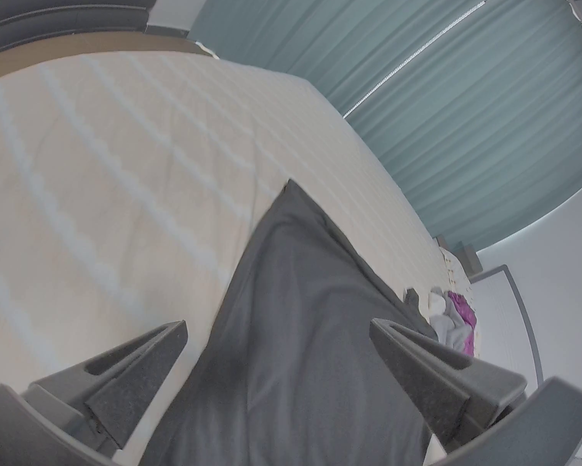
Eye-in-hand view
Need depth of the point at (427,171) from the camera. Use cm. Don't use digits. one hundred thirty-two centimetres
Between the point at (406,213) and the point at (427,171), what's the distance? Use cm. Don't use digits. sixty-six centimetres
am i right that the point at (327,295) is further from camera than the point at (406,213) no
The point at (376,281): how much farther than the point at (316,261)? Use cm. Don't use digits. nine centimetres
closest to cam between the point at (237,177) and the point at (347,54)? the point at (237,177)
